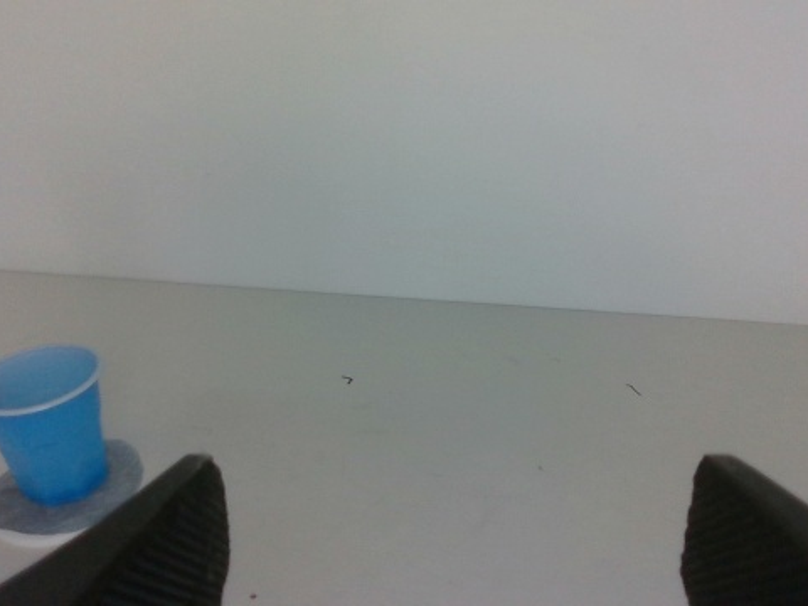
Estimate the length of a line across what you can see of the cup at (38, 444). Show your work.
Physical size ≈ 8.5 cm
Endpoints: (31, 350), (43, 503)
Apparent size = √((43 - 31)² + (503 - 350)²) = 153 px
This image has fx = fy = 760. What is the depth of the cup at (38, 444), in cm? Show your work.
Distance = focal length · physical size / apparent size = 760 · 8.5 / 153 = 42.2 cm
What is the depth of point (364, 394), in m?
0.534
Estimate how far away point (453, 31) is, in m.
0.545
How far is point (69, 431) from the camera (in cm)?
40.9
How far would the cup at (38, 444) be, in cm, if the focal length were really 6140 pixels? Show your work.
Distance = focal length · physical size / apparent size = 6140 · 8.5 / 153 = 341.1 cm
